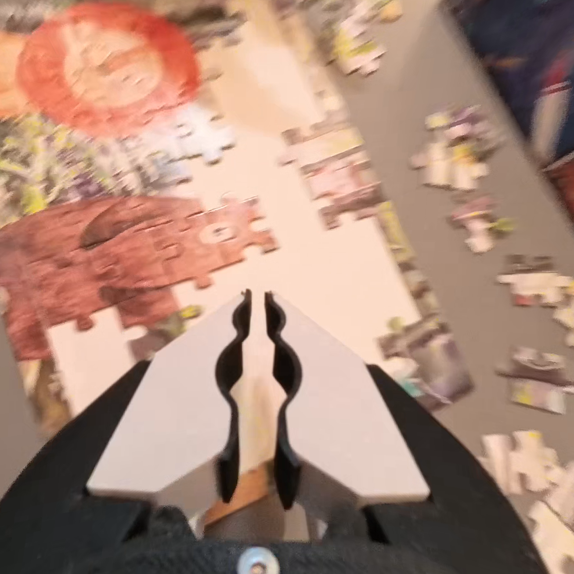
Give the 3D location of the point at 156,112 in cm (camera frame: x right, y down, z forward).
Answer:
(-7.8, -9.8, 21.3)

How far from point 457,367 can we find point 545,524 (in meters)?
0.093

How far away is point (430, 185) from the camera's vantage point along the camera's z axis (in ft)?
0.795

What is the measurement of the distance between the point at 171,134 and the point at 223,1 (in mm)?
105

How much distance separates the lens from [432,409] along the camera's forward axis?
19.5cm

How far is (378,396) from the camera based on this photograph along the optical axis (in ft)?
0.275

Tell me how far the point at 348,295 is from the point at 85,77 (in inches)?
7.70

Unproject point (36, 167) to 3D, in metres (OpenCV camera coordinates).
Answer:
(-0.134, -0.061, 0.186)

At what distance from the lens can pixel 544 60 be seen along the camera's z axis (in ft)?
0.836

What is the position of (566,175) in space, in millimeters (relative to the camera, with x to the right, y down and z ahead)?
(180, -68, 256)

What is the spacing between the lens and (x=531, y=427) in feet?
0.673

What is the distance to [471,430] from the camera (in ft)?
0.643

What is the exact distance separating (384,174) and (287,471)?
20.6 cm

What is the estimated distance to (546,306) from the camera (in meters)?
0.234

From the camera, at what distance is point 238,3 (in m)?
0.251

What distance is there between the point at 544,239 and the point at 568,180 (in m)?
0.042

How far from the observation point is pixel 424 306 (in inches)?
8.43
